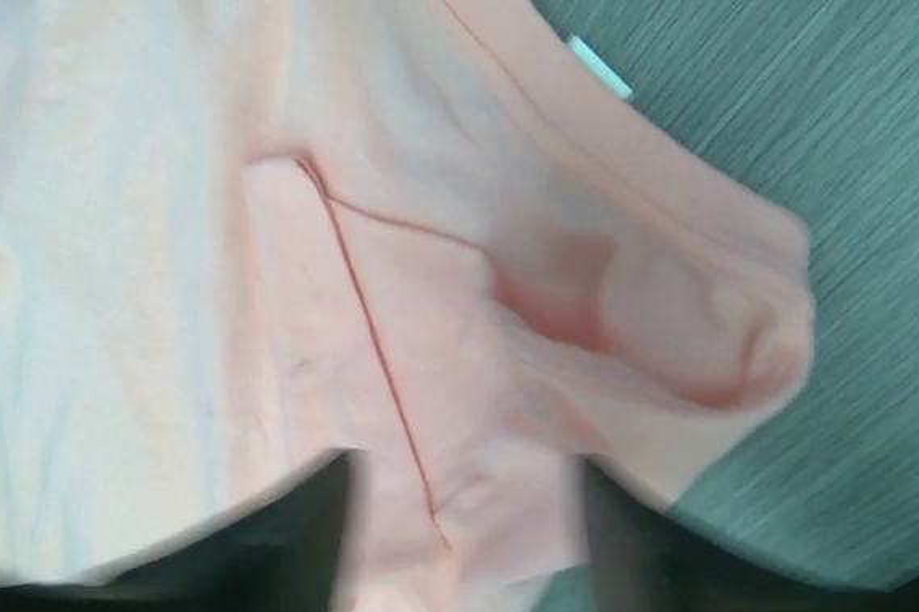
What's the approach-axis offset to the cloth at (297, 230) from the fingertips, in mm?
130

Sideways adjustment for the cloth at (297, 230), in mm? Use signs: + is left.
69

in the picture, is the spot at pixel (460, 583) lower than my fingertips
yes

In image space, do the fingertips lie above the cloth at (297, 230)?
no

